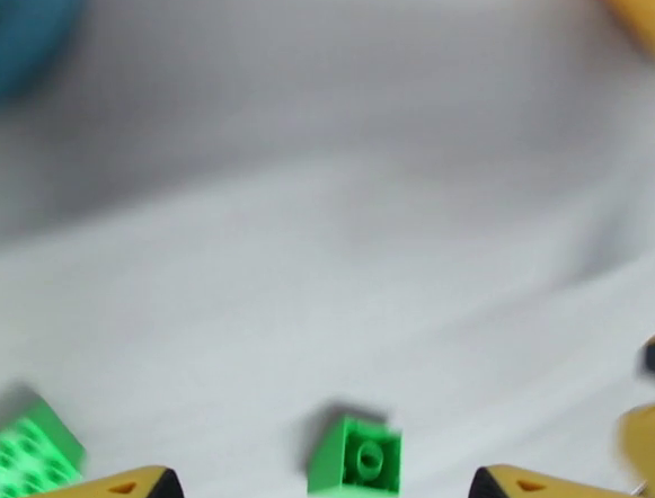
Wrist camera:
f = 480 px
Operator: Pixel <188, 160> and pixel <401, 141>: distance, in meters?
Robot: I'd say 0.085 m.
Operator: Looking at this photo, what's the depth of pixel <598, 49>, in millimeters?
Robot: 223 mm.
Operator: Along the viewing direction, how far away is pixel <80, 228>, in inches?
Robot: Roughly 6.1 in.
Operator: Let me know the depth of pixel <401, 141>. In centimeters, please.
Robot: That's 19.0 cm.
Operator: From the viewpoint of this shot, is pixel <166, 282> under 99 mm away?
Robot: No
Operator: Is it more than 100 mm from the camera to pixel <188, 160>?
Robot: Yes
